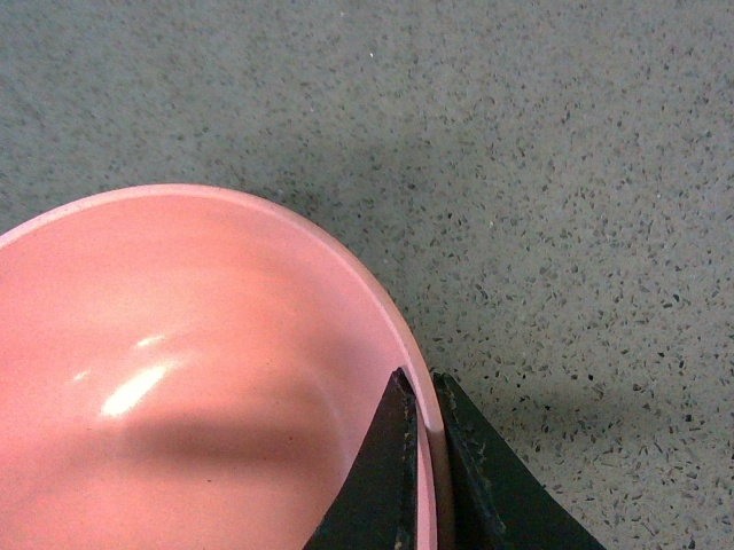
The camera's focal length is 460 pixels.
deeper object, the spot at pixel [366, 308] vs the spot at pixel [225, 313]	The spot at pixel [225, 313]
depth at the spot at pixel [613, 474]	13.9 centimetres
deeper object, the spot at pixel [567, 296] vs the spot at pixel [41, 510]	The spot at pixel [567, 296]
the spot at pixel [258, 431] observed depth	13.5 centimetres
